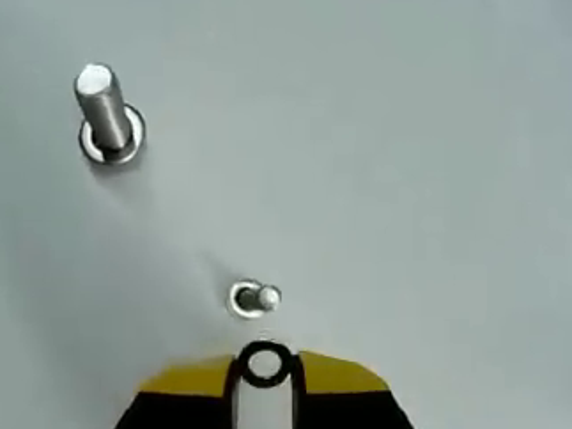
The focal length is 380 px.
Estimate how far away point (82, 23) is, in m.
0.22
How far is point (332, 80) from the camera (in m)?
0.24
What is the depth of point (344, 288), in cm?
19.9
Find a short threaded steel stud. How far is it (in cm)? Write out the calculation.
Pixel: (255, 298)
Edge pixels: (227, 299), (280, 299)
Apparent size = 280 - 227 = 53 px
Real size ≈ 2.7 cm
Depth = focal length * real size / apparent size = 380 * 2.7 / 53 = 19.4 cm
